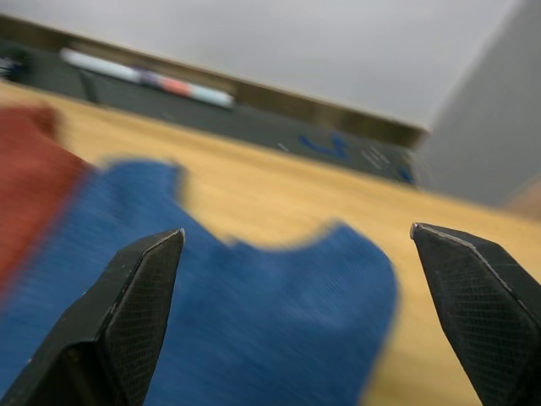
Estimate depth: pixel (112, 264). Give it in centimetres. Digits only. 7.4
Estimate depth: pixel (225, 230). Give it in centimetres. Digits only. 17.2
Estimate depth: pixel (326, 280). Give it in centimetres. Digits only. 15.4
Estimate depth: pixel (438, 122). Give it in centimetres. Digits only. 104.2
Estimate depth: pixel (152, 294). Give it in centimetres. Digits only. 7.9
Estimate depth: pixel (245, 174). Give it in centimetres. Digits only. 19.4
